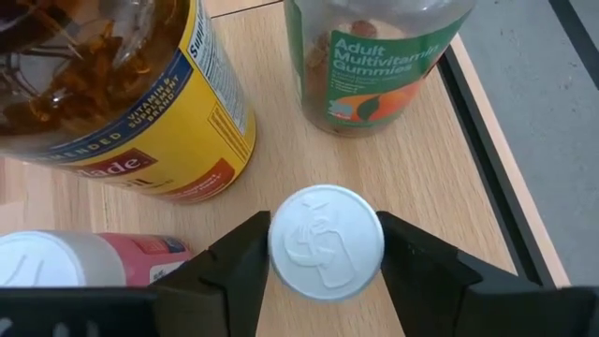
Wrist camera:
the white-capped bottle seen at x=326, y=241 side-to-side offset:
left by 0.1 in
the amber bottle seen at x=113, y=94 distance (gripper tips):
3.0 in
